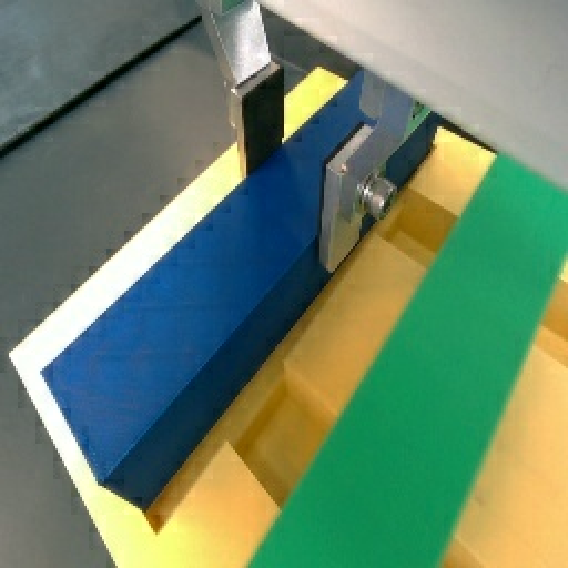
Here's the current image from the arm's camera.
Tell me the distance between the camera and point (x=265, y=171). Tell me briefly. Somewhere near 6.3in.
Nearer to camera: point (x=331, y=413), or point (x=92, y=54)? Answer in a sentence. That's point (x=331, y=413).
Looking at this photo, is point (x=342, y=418) farther from the camera than point (x=85, y=538)? Nope
what is distance of point (x=380, y=482) to the camera
Answer in a sentence. I'd estimate 3.8in.
How far into the scene is point (x=151, y=178), counting from the camera? Answer in a sentence. I'd say 11.4in.
Point (x=151, y=178) from point (x=331, y=413), distance? Answer in a sentence. The distance is about 8.9in.
